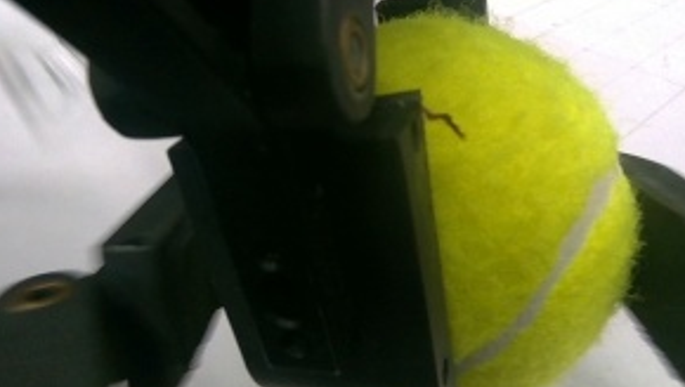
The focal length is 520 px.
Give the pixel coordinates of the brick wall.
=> There isn't a brick wall in this view.
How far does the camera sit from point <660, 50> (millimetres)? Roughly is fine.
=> The camera is separated from point <660, 50> by 288 millimetres.
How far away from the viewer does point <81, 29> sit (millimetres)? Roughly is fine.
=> In camera coordinates, point <81, 29> has a depth of 36 millimetres.
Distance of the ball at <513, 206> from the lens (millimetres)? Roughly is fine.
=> In camera coordinates, the ball at <513, 206> has a depth of 50 millimetres.
